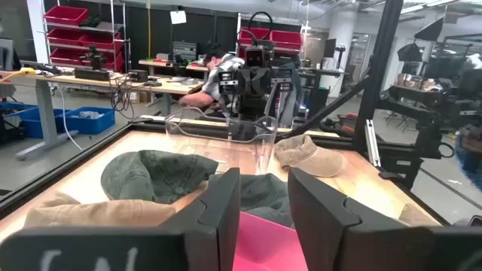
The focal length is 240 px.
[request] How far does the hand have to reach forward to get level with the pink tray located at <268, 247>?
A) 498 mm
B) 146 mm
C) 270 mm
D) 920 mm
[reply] B)
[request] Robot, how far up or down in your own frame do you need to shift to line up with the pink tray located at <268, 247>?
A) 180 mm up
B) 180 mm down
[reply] B)
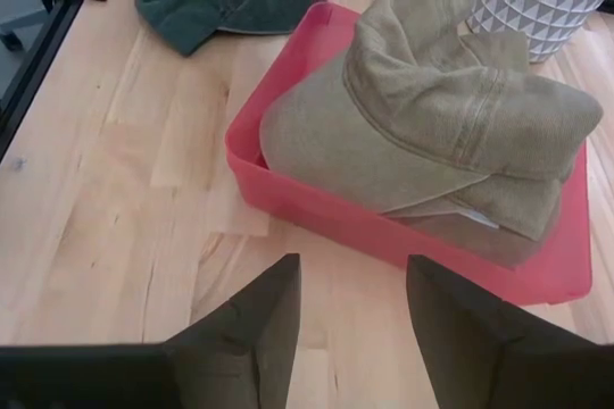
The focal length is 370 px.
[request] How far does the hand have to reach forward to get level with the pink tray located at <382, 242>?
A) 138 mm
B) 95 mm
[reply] A)
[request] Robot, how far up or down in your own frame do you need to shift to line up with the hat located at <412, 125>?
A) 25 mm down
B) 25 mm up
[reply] B)
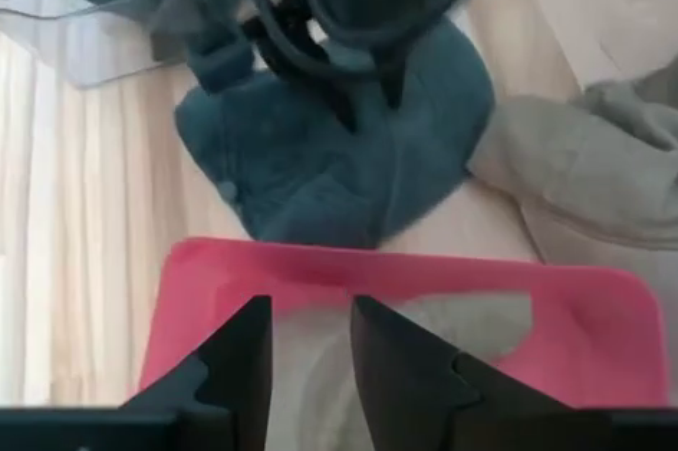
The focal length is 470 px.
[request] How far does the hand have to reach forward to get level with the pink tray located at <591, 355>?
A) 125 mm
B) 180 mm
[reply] A)
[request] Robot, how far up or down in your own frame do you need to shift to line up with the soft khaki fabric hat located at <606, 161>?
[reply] 10 mm up
